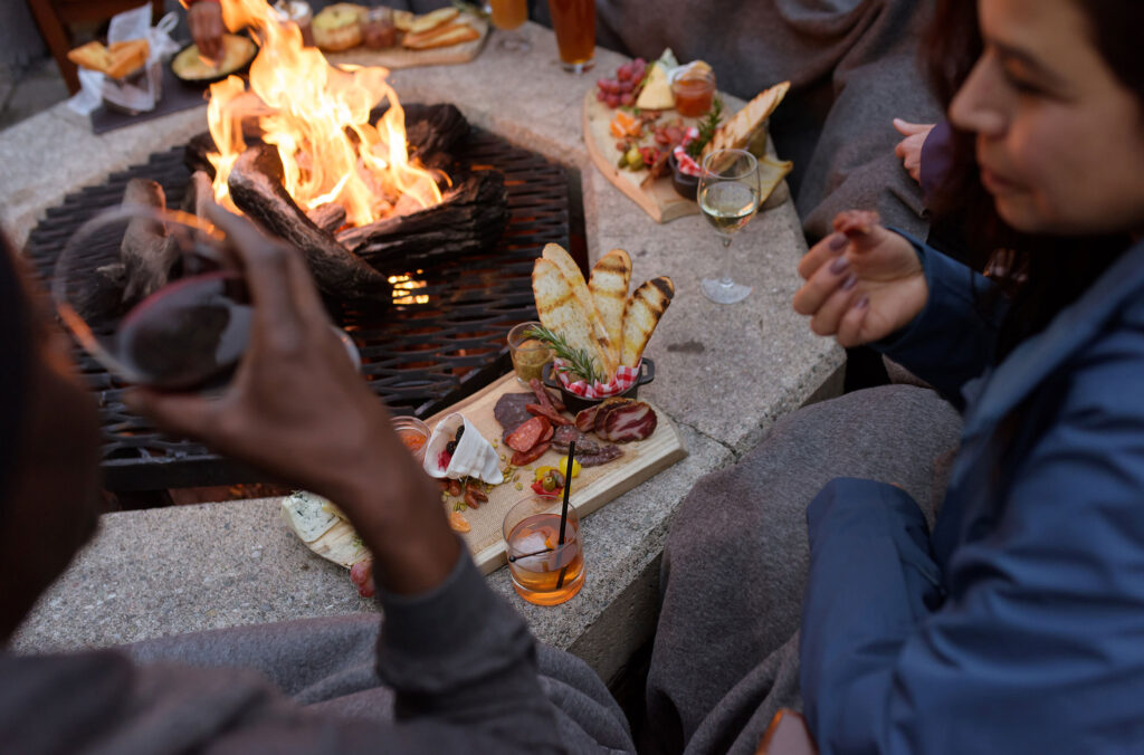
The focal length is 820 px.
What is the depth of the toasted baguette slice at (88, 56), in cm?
342.2
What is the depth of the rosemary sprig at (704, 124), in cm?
275.8
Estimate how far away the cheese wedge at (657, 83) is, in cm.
308.8
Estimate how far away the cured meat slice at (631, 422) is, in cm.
192.5
